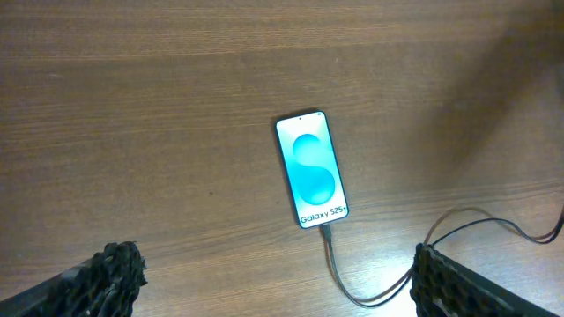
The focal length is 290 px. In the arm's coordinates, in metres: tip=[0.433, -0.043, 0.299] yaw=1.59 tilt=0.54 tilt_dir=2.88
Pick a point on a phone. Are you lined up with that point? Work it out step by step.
Phone: at (302, 130)
Where the gripper would land: (245, 195)
Error right in the picture ≈ 0.078 m
Error up in the picture ≈ 0.092 m
Picture right, in the arm's axes = (cos(yaw), sin(yaw)) = (cos(1.59), sin(1.59)) = (-0.019, 1.000)
Picture up, in the arm's axes = (-sin(yaw), cos(yaw)) = (-1.000, -0.019)
Move = error right * picture right + error up * picture up = 0.078 * (-0.019, 1.000) + 0.092 * (-1.000, -0.019) = (-0.093, 0.076) m
Goal = tip + move = (0.433, -0.043) + (-0.093, 0.076) = (0.340, 0.033) m
Length of the move = sqrt((-0.093)^2 + 0.076^2) = 0.120 m
Lined up (within 0.02 m)? 0.120 >= 0.02, so no
